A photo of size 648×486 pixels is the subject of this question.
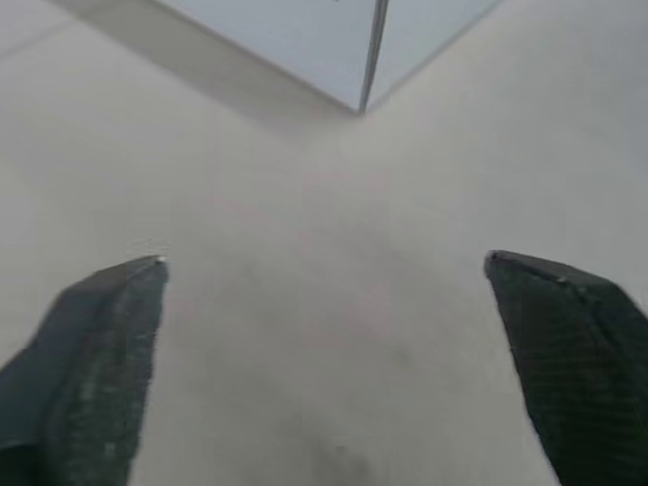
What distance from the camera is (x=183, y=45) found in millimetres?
243

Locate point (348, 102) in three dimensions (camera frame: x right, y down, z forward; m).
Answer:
(0.010, -0.057, 0.220)

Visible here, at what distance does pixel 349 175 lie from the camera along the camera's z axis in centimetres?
19.8

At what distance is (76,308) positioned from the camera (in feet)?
0.236

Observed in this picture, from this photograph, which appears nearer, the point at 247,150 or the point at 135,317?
the point at 135,317

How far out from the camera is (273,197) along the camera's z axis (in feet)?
0.617

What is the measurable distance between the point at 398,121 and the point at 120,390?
0.560ft

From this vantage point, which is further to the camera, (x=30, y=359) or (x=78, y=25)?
(x=78, y=25)

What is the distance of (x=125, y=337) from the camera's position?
0.076m

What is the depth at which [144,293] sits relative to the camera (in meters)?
0.088

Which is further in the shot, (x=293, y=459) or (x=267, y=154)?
(x=267, y=154)

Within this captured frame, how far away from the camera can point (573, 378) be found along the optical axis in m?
0.075

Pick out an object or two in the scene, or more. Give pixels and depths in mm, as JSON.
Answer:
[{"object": "fan box", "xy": [364, 4], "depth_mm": 188}]

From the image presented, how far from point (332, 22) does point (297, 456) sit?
0.152m

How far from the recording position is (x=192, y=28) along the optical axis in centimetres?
25.3

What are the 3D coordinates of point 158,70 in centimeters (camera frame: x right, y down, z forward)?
(-7.2, -7.4, 23.0)

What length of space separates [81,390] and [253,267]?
0.348 feet

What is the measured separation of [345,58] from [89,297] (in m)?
0.161
